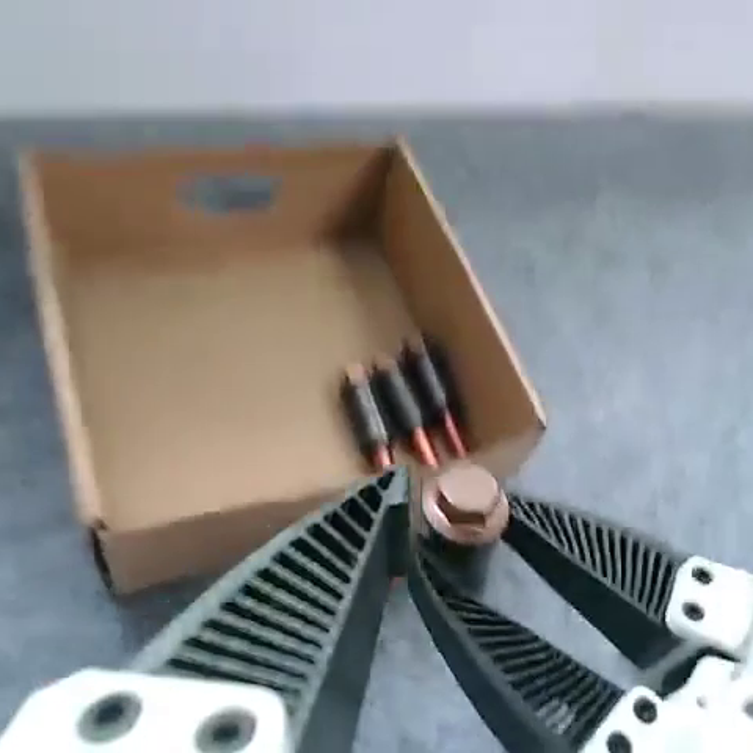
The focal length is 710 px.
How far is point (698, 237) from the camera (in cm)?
50.2
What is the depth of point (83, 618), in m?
0.281
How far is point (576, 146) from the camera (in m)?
0.534
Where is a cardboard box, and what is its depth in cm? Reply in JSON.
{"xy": [214, 283], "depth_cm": 36.8}
